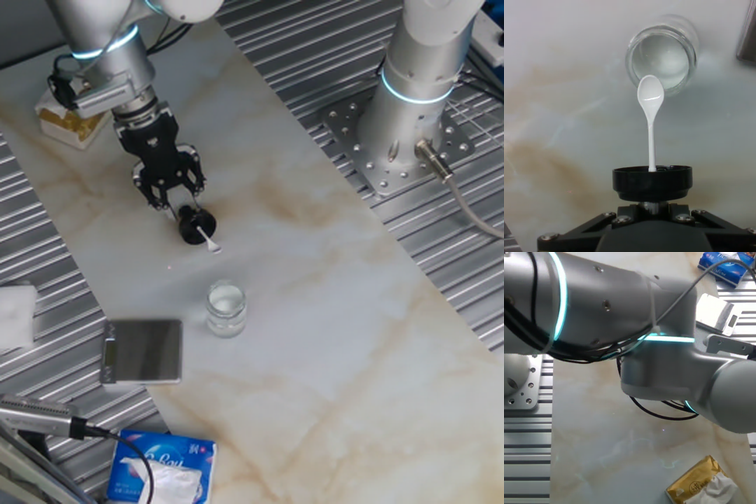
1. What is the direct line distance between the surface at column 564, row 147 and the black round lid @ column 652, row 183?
31.6 centimeters
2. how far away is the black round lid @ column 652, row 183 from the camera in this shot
14.9 centimeters
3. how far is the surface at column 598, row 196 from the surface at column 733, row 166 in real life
19.9 centimeters
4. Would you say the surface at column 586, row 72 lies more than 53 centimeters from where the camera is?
nope
